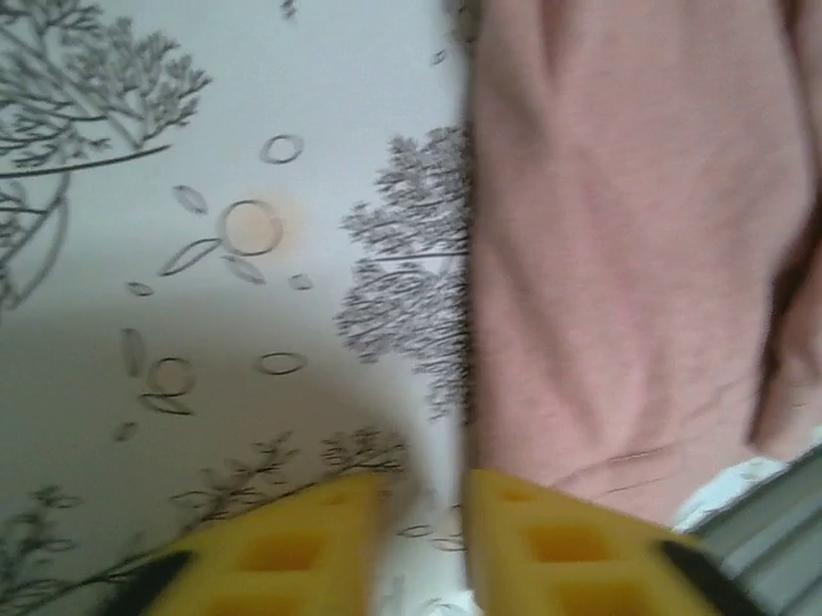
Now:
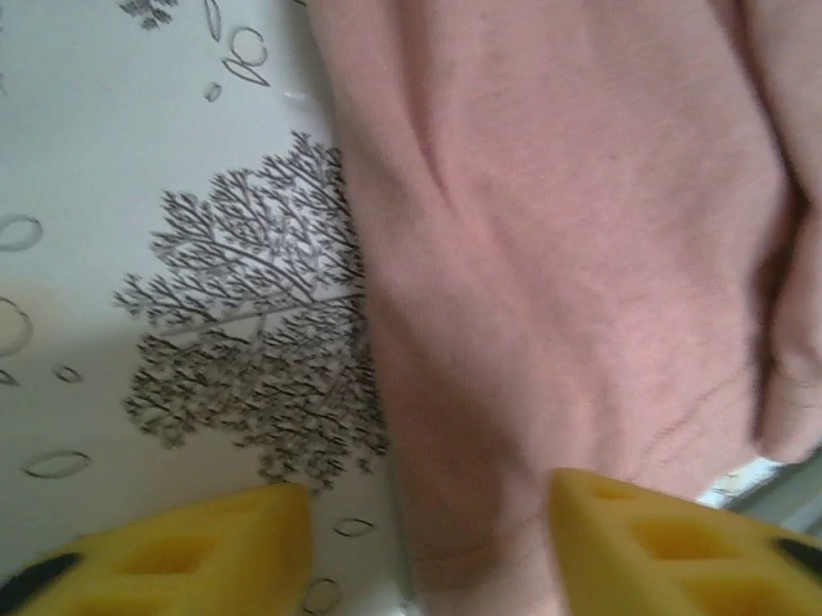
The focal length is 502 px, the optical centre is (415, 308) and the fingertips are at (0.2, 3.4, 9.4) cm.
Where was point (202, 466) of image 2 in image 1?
[386, 383]
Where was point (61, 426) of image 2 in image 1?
[289, 327]
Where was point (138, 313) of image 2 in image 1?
[358, 236]
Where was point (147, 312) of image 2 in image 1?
[365, 236]
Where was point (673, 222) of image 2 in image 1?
[722, 222]
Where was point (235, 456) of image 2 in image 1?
[412, 379]
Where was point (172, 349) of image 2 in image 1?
[379, 273]
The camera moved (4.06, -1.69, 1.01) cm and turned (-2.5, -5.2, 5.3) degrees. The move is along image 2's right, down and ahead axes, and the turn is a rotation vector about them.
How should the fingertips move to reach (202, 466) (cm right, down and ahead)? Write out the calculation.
Match in image 1: (386, 383)
Lens distortion: small
Corrected for the turn = (386, 383) rotated by (2.5, 5.2, -5.3) degrees = (438, 361)
Parallax in x = 438 - 202 = 236 px
Pixels from centre = 438 - 415 = 23 px
Depth = (focal length * move right - pixels from centre * move ahead) / parallax = (502 * 4.06 - 23 * 1.01) / 236 = (2038.12 - 23.23) / 236 = 2014.89 / 236 = 8.5 cm
Right of the camera = (x - centre x) * depth / focal length = (202 - 415) * 8.5 / 502 = -3.6 cm
Down from the camera = (y - centre y) * depth / focal length = (466 - 308) * 8.5 / 502 = 2.7 cm
From the fingertips = (right, down, depth) - fingertips = (-3.6, 2.7, 8.5) - (0.2, 3.4, 9.4) = (-3.8, -0.7, -0.9) cm
Between the fingers? maybe
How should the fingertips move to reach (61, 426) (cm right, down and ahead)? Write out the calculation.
Match in image 1: (289, 327)
Lens distortion: small
Corrected for the turn = (289, 327) rotated by (2.5, 5.2, -5.3) degrees = (338, 314)
Parallax in x = 338 - 61 = 277 px
Pixels from centre = 338 - 415 = -77 px
Depth = (focal length * move right - pixels from centre * move ahead) / parallax = (502 * 4.06 - (-77) * 1.01) / 277 = (2038.12 - (-77.77)) / 277 = 2115.89 / 277 = 7.6 cm
Right of the camera = (x - centre x) * depth / focal length = (61 - 415) * 7.6 / 502 = -5.4 cm
Down from the camera = (y - centre y) * depth / focal length = (426 - 308) * 7.6 / 502 = 1.8 cm
From the fingertips = (right, down, depth) - fingertips = (-5.4, 1.8, 7.6) - (0.2, 3.4, 9.4) = (-5.6, -1.6, -1.8) cm
Between the fingers? no
